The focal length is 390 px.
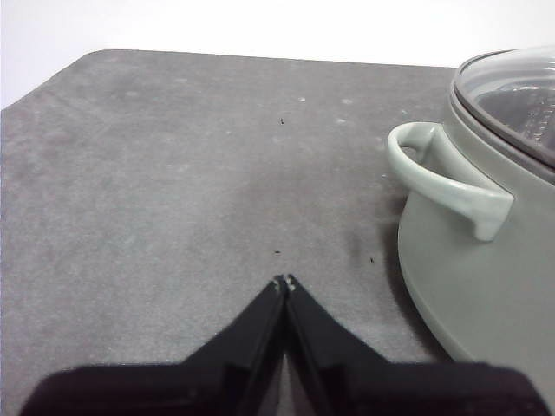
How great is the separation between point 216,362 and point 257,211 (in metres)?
0.268

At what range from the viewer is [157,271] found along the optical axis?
281mm

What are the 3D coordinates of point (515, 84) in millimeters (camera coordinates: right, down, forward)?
(159, -85, 272)

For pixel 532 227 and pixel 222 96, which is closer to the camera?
pixel 532 227

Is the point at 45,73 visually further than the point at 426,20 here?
Yes

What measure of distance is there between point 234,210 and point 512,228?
0.740 feet

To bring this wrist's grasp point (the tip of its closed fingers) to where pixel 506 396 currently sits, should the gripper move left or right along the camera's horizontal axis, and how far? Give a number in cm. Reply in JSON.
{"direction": "right", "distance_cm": 2.9}

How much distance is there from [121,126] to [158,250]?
0.231 meters

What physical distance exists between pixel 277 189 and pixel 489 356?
0.760 ft

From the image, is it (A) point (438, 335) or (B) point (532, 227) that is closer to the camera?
(B) point (532, 227)

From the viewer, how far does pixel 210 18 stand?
2.290ft

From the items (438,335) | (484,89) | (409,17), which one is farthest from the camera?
(409,17)

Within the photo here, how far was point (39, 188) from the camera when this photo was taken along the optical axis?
0.355m

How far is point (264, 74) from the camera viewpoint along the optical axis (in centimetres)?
64.7

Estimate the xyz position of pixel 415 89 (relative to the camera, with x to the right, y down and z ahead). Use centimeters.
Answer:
(20.9, -18.9, 62.6)

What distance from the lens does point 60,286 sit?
26.6 cm

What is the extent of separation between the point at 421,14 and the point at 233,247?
0.603 meters

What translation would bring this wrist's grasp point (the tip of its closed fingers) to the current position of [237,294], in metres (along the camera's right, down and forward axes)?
(-0.032, 0.031, 0.135)

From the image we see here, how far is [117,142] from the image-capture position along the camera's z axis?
0.434 meters

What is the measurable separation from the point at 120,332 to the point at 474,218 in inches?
8.12

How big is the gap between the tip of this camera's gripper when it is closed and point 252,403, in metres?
0.057

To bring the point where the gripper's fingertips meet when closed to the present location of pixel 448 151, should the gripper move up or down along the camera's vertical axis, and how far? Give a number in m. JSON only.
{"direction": "up", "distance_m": 0.056}

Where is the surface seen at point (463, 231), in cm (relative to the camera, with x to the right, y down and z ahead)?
(8.8, 1.1, 19.4)

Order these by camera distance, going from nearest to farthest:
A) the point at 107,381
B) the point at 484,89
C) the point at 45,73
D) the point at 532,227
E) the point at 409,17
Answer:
the point at 107,381, the point at 532,227, the point at 484,89, the point at 409,17, the point at 45,73

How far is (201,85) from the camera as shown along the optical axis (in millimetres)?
595

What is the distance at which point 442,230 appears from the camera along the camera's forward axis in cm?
20.9

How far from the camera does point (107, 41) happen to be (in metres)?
0.719
